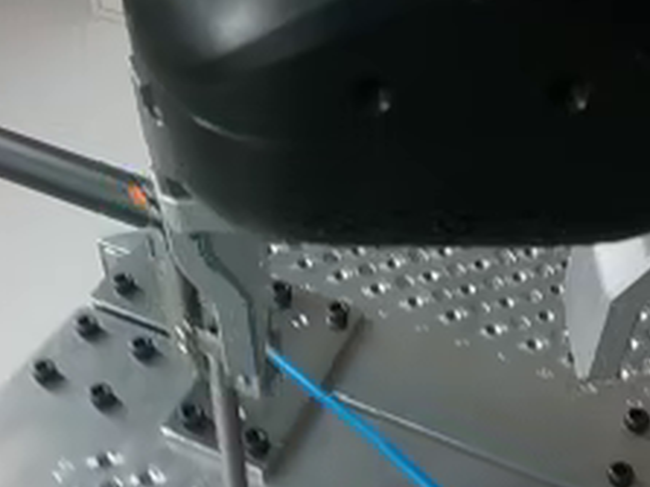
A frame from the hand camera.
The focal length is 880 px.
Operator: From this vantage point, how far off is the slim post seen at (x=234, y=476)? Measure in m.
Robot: roughly 0.29 m
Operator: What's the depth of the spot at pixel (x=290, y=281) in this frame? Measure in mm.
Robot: roughly 438 mm
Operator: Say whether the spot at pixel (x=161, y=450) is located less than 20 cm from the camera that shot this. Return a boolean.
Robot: false
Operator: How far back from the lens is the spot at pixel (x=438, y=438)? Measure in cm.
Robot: roughly 37 cm
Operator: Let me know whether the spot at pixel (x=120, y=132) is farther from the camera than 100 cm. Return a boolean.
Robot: true
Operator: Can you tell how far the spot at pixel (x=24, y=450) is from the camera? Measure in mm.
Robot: roughly 365 mm
